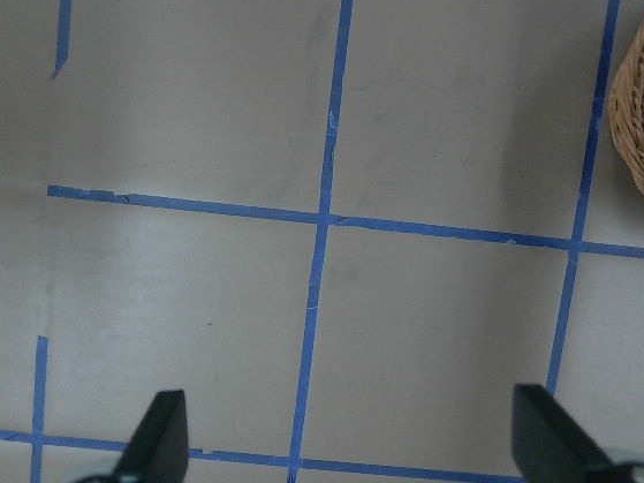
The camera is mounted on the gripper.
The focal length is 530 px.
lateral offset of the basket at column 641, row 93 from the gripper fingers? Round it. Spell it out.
right: twenty-five centimetres

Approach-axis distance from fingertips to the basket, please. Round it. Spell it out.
twenty-six centimetres

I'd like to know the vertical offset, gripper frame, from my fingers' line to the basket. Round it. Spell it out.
up: twelve centimetres

